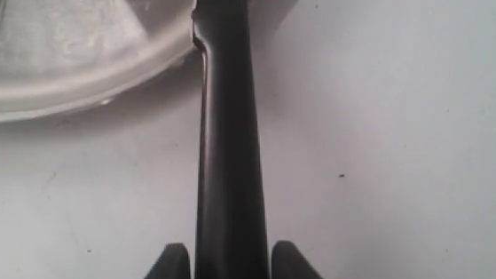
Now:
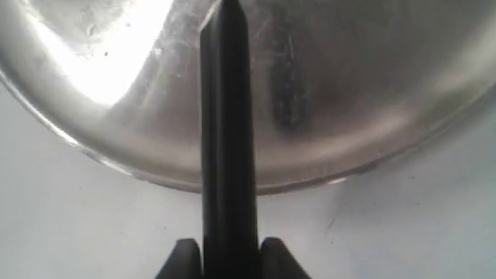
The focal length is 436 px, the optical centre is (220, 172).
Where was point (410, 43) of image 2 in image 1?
[158, 12]
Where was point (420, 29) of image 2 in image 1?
[167, 3]
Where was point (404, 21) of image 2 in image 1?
out of view
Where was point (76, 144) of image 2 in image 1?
out of view
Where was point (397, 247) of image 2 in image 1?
[116, 194]
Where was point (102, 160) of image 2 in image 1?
out of view
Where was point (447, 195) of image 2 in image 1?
[169, 148]
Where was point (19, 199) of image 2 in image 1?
out of view
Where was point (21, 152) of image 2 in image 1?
out of view
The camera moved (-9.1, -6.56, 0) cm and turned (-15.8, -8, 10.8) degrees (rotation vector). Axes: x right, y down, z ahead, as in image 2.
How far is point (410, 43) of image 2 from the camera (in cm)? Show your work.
Same point in image 1: (158, 12)
Lens distortion: small
Corrected for the turn = (158, 12) rotated by (15.8, 8, -10.8) degrees = (170, -128)
Disparity in x = 170 - 410 = -240 px
Pixels from centre = 170 - 220 = -50 px
Depth = (focal length * move right - pixels from centre * move ahead) / disparity = (436 * (-9.1) - (-50) * 0) / (-240) = (-3967.6 - 0) / (-240) = -3967.6 / (-240) = 16.5 cm
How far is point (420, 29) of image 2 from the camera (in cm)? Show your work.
Same point in image 1: (167, 3)
Lens distortion: small
Corrected for the turn = (167, 3) rotated by (15.8, 8, -10.8) degrees = (177, -142)
Disparity in x = 177 - 420 = -243 px
Pixels from centre = 177 - 220 = -43 px
Depth = (focal length * move right - pixels from centre * move ahead) / disparity = (436 * (-9.1) - (-43) * 0) / (-243) = (-3967.6 - 0) / (-243) = -3967.6 / (-243) = 16.3 cm
